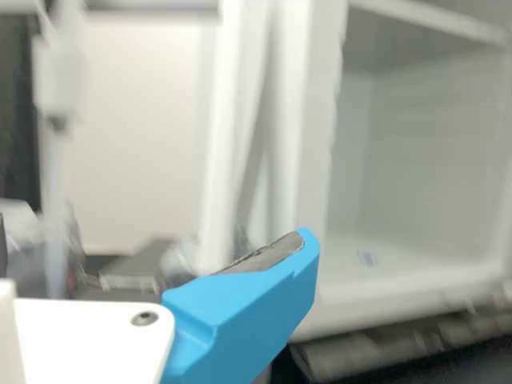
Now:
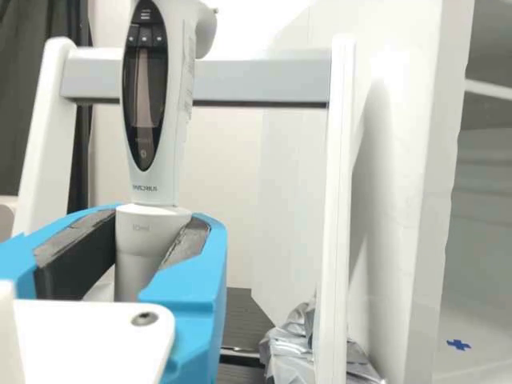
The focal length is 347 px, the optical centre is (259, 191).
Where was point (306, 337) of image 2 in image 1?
hidden
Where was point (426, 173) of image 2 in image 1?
[306, 84]
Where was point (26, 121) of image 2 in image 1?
out of view
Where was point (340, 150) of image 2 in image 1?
[226, 63]
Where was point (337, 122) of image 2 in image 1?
[225, 36]
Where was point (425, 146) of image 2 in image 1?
[304, 57]
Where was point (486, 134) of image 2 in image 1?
[409, 81]
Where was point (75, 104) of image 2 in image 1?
out of view
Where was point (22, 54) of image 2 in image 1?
out of view
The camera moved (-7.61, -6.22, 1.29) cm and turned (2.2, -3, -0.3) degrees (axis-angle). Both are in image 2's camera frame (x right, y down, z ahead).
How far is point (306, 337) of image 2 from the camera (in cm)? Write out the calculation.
Match in image 1: hidden, so can't triangulate
Depth by eye: about 32.2 cm
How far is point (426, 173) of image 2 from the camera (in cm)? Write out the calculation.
Match in image 1: (306, 84)
Lens distortion: small
Corrected for the turn = (306, 84) rotated by (-2.2, 3, 0.3) degrees = (325, 98)
Disparity in x = 325 - 426 = -101 px
Pixels from centre = 325 - 259 = 66 px
Depth = (focal length * move right - pixels from centre * move ahead) / disparity = (347 * (-7.61) - 66 * 1.29) / (-101) = (-2640.67 - 85.14) / (-101) = -2725.81 / (-101) = 27.0 cm
